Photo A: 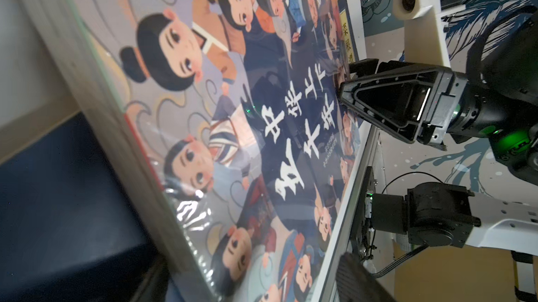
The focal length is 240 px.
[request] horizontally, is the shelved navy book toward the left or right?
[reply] left
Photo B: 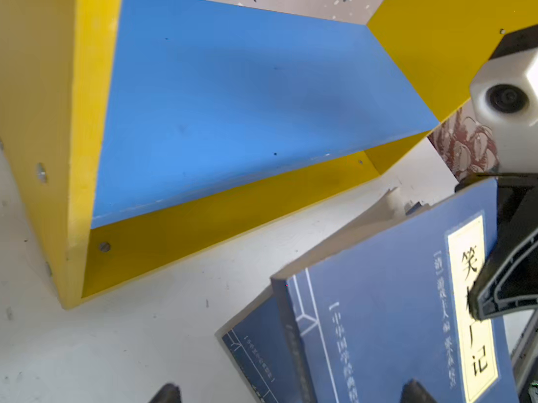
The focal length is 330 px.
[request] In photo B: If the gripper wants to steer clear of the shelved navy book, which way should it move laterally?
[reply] left
